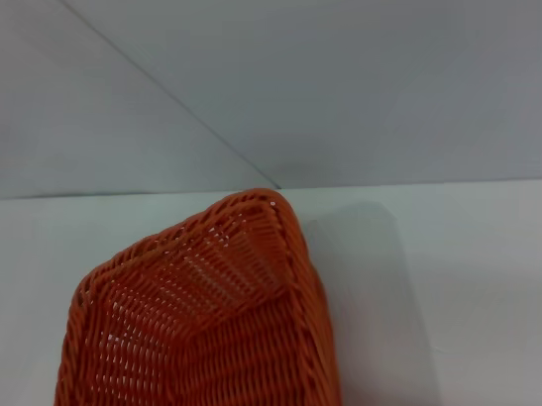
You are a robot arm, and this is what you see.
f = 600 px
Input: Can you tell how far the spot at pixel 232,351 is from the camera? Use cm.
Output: about 44.8 cm
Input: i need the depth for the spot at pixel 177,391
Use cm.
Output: about 46.1 cm
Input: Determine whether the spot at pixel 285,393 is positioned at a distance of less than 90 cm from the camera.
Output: yes
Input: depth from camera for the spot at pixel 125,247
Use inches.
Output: about 23.2 in
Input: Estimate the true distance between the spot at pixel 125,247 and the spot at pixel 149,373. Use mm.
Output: about 163 mm
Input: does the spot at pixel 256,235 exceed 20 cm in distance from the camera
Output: yes
